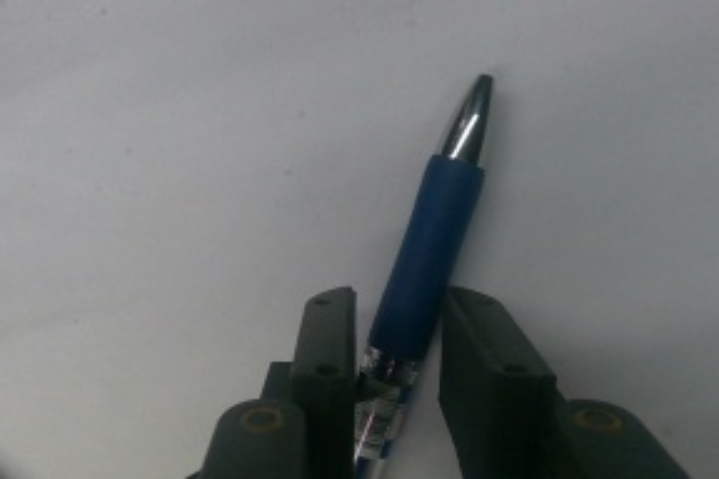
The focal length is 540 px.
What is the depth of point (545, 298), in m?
0.104
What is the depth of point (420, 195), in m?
0.102
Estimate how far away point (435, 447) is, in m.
0.114
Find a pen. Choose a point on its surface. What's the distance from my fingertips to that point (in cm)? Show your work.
Where the fingertips would meet: at (384, 330), depth ~ 11.2 cm
Pen: at (450, 188), depth ~ 9.8 cm
Ahead = object depth - fingertip depth = 9.8 - 11.2 = -1.4 cm
Right of the fingertips ~ 1.1 cm
Down from the fingertips ~ -2.7 cm
Distance = sqrt(ahead**2 + right**2 + down**2) = sqrt((-1.4)**2 + 1.1**2 + (-2.7)**2) = 3.2 cm
